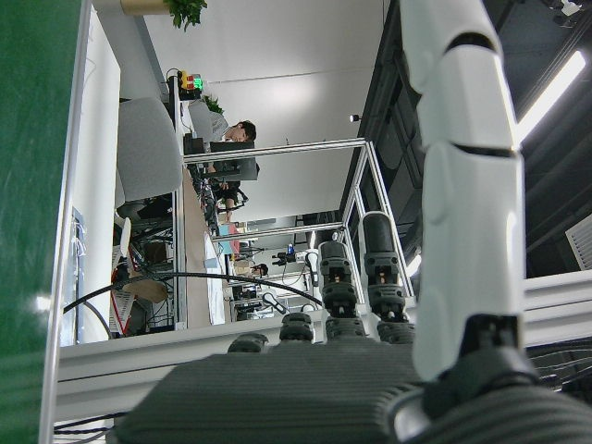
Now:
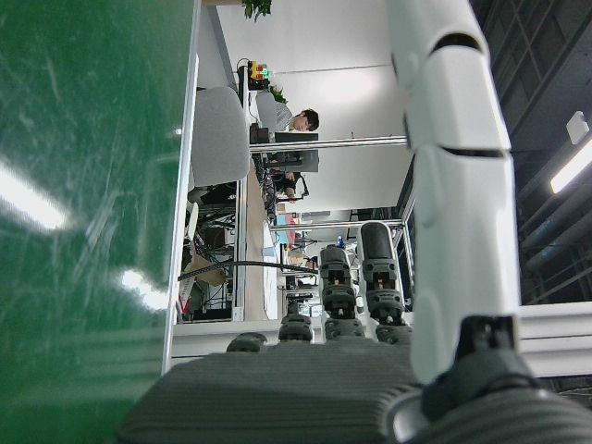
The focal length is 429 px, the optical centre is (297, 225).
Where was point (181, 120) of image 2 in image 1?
[65, 131]
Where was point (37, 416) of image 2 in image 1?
out of view
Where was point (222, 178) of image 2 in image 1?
[154, 190]
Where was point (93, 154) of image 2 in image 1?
out of view
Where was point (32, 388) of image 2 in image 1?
out of view
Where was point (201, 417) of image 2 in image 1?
on the gripper
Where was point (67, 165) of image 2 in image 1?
out of view
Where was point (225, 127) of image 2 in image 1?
[153, 138]
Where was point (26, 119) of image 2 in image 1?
out of view
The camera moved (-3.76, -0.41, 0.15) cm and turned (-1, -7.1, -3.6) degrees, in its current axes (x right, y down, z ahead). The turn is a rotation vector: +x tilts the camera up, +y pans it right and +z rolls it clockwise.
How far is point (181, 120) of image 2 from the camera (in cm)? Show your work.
Match in image 1: (65, 131)
Lens distortion: small
Without the rotation = (65, 131) rotated by (1, 7.1, 3.6) degrees = (135, 116)
Parallax in x = 135 - 181 = -46 px
Pixels from centre = 135 - 297 = -162 px
Depth = (focal length * move right - pixels from centre * move ahead) / parallax = (429 * (-3.76) - (-162) * 0.15) / (-46) = (-1613.04 - (-24.3)) / (-46) = -1588.74 / (-46) = 34.5 cm
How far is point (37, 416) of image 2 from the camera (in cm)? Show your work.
Match in image 1: out of view, so can't triangulate
Estimated depth ~ 13.1 cm
